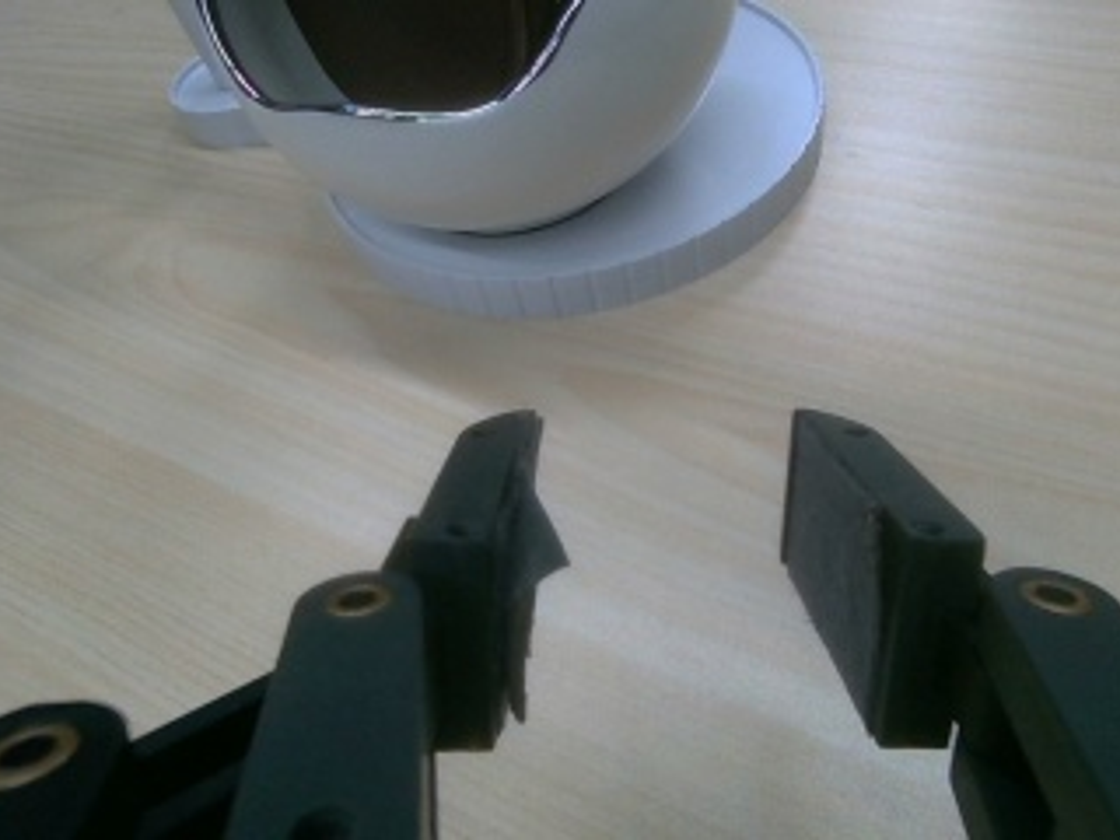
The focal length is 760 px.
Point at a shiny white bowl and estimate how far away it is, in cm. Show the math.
Position in the image: (495, 166)
Edges: (246, 115), (691, 115)
Size in pixels = 691 - 246 = 445 px
Real size ≈ 10.7 cm
Distance = focal length × real size / size in pixels = 760 × 10.7 / 445 = 18.3 cm
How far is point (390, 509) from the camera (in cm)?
18.9
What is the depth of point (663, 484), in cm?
18.1
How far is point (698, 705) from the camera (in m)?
0.150
